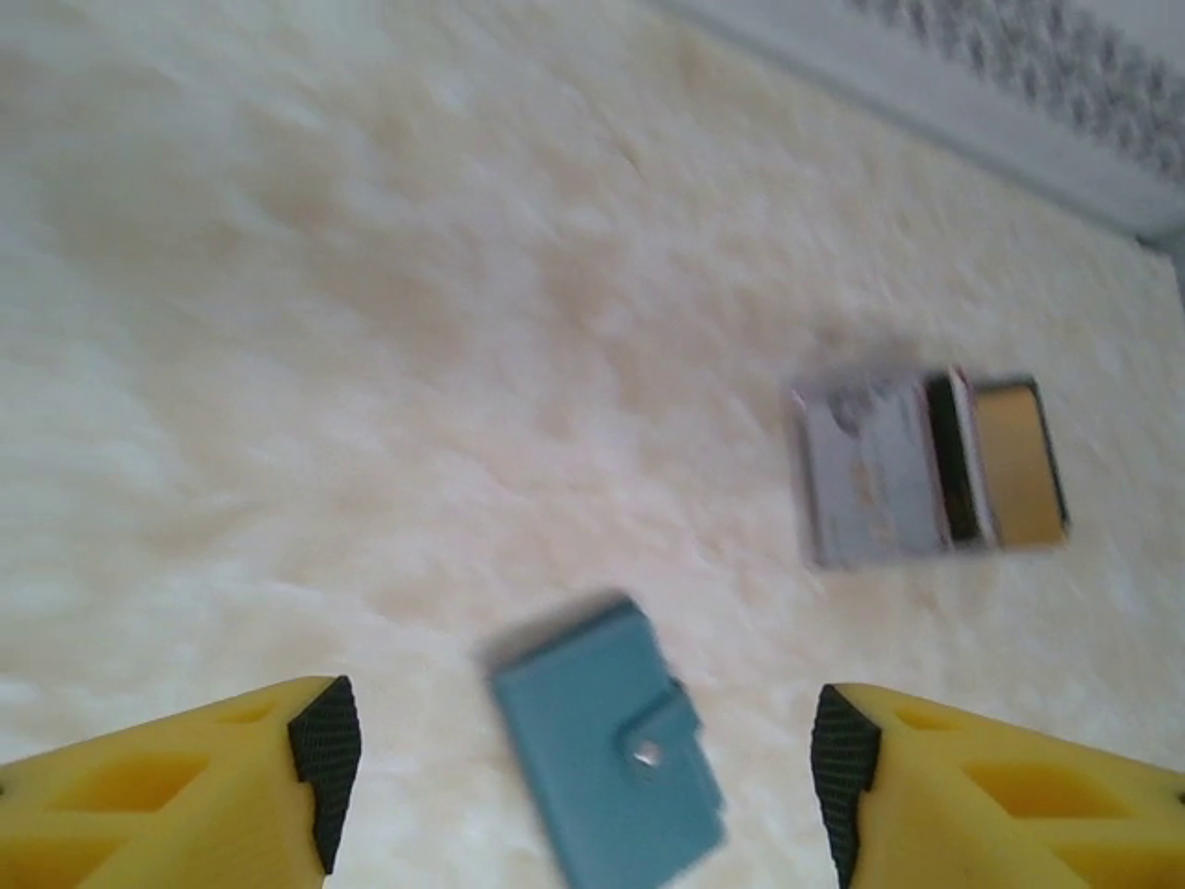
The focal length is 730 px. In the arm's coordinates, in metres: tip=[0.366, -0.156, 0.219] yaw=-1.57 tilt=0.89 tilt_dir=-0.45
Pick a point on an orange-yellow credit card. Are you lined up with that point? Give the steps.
Orange-yellow credit card: at (1015, 463)
Going straight down, the gripper lands at: (319, 698)
Error right in the picture ≈ 0.332 m
Error up in the picture ≈ 0.119 m
Picture right, in the arm's axes = (cos(yaw), sin(yaw)) = (cos(-1.57), sin(-1.57)) = (0.001, -1.000)
Picture up, in the arm's axes = (-sin(yaw), cos(yaw)) = (1.000, 0.001)
Move = error right * picture right + error up * picture up = 0.332 * (0.001, -1.000) + 0.119 * (1.000, 0.001) = (0.119, -0.332) m
Goal = tip + move = (0.366, -0.156) + (0.119, -0.332) = (0.485, -0.488) m
Length of the move = sqrt(0.119^2 + (-0.332)^2) = 0.353 m
Lined up (within 0.02 m)? 0.353 >= 0.02, so no
